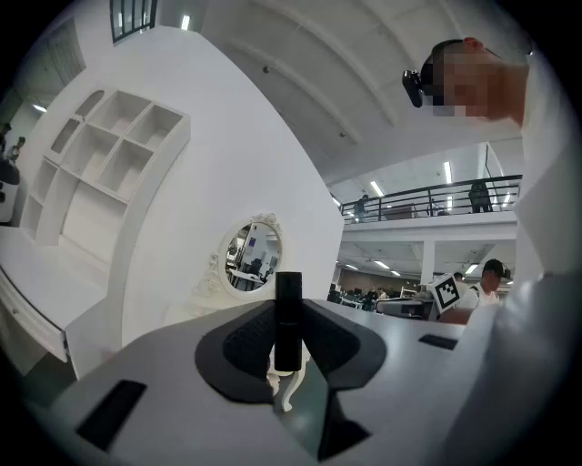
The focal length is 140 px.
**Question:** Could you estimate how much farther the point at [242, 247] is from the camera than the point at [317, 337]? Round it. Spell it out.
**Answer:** Ninety-four centimetres

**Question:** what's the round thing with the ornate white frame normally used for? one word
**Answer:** Reflection

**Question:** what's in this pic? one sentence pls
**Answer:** A wrist or gripper camera view of black gripper fingers around a small black tube-like object, with white furniture, an ornate mirror and people in a large indoor workspace behind.

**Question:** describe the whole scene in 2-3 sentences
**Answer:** The fisheye view shows black gripper jaws with a slim black object upright between them, over a grey surface. On the left is a white shelving unit, and an ornate white-framed mirror stands near a white wall in the middle. On the right, a person wearing a head-mounted device leans in, with another person, a black-and-white marker and an upper level with railings behind.

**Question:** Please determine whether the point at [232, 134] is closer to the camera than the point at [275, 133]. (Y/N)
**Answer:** Y

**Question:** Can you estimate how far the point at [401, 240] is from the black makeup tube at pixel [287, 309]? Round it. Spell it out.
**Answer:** Three hundred sixty centimetres

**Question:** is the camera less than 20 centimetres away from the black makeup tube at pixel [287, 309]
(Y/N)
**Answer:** Y

